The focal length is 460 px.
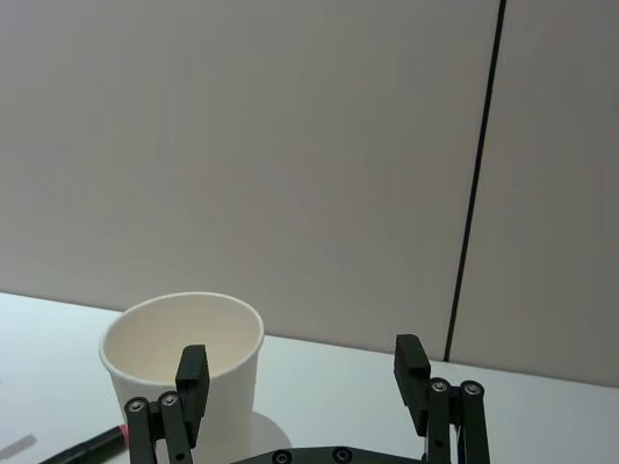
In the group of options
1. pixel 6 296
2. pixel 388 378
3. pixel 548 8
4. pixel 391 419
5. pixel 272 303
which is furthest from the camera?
pixel 6 296

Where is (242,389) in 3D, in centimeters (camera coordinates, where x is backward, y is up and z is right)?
(-23.8, -8.2, -3.5)

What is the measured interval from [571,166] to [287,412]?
0.893ft

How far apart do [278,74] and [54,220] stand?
0.891 feet

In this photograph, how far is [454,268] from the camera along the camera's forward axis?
37.0 centimetres

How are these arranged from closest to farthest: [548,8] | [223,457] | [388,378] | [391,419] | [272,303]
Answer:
[223,457]
[548,8]
[391,419]
[388,378]
[272,303]

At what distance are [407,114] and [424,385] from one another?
234 mm

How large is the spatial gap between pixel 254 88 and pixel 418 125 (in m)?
0.127

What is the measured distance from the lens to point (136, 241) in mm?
428

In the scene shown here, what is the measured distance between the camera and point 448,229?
0.358 metres

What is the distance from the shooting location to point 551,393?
1.230ft

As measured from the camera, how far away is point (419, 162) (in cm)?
34.3

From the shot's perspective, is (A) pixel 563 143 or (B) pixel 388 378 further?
(B) pixel 388 378

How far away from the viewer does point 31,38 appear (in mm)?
371

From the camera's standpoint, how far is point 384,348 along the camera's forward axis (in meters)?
0.414

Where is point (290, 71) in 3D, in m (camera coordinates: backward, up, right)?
(-0.338, 0.120, -0.014)

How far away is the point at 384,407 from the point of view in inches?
14.04

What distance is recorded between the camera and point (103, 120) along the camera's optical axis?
38.6 cm

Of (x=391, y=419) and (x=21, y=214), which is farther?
(x=21, y=214)

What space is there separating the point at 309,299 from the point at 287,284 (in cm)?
2.4

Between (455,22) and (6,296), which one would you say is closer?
(455,22)

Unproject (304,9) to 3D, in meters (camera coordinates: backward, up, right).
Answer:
(-0.319, 0.158, -0.003)

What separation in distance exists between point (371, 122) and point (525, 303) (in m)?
0.188
